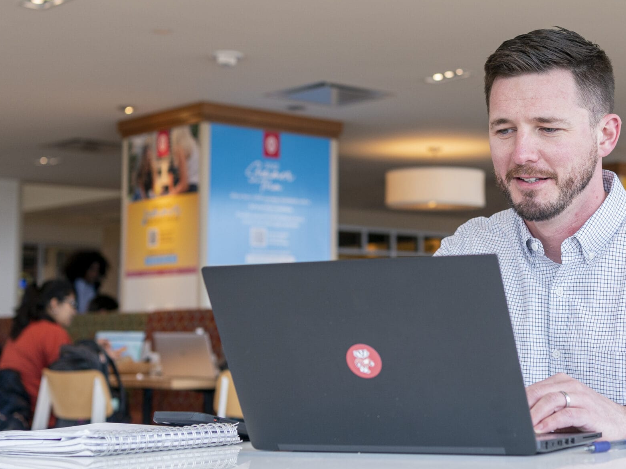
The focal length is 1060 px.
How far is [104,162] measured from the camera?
11.0 m

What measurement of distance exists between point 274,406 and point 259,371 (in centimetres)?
5

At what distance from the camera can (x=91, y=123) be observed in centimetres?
883

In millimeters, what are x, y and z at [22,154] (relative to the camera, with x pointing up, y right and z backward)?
(771, -2763, -10369)

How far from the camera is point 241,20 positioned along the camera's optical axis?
5.80 meters

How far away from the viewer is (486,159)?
35.5ft

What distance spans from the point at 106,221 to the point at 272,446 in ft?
53.8

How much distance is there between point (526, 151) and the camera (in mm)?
1612

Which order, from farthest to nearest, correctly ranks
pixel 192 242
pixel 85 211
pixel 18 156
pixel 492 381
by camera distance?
pixel 85 211 > pixel 18 156 > pixel 192 242 > pixel 492 381

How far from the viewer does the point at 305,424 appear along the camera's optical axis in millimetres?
1337

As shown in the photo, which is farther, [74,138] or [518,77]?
[74,138]

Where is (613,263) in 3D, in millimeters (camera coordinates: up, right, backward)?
(-44, 461, -1608)

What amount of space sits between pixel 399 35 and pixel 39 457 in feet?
16.7

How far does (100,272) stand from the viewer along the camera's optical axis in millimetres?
9707

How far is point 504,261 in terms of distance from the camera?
176cm

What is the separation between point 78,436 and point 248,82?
20.4 feet

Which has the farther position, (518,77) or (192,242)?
(192,242)

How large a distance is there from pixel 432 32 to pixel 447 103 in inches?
80.1

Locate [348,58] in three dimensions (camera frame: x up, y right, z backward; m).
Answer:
(1.11, 0.22, -6.62)

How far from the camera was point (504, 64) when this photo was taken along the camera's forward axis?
1.63 meters

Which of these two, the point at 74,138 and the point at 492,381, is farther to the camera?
the point at 74,138

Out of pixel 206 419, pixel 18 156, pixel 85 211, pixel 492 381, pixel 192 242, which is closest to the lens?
pixel 492 381

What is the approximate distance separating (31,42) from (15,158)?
4.61 metres
